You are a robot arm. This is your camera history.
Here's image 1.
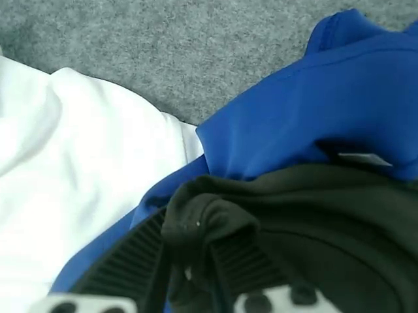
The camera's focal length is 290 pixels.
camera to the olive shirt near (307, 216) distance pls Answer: 12.7 centimeters.
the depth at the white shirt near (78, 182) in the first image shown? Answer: 15.9 centimeters.
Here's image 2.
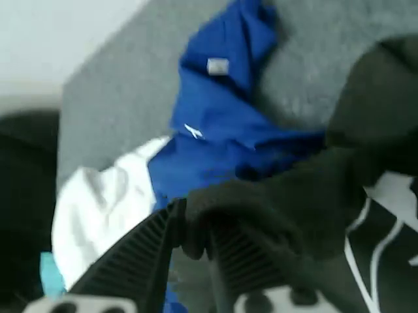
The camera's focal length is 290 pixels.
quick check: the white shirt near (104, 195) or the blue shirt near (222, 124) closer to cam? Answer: The blue shirt.
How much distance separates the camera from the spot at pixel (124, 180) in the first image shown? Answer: 16.4 centimeters.
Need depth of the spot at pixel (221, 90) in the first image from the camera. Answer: 18.3 centimeters.
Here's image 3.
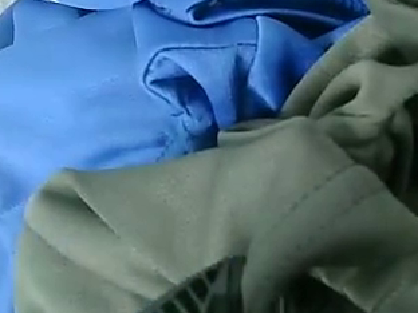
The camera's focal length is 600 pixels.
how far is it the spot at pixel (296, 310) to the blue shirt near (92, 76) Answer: 11.8 centimeters.
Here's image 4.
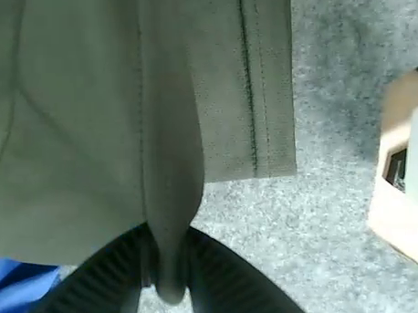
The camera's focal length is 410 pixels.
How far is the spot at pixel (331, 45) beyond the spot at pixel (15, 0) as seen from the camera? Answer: 2.9 centimeters.
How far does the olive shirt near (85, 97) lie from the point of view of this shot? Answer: 15.5 centimeters.
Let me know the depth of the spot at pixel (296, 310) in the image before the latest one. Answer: 11.1 centimeters.
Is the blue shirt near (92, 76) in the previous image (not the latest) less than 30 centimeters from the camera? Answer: Yep.
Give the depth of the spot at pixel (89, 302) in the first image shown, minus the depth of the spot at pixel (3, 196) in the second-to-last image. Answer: -15.4 centimeters.
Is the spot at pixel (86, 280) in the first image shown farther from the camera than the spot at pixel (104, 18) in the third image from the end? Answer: Nope.
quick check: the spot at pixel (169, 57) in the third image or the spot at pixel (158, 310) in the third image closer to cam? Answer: The spot at pixel (158, 310) in the third image.
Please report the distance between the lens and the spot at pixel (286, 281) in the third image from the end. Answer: 8.3 centimeters.
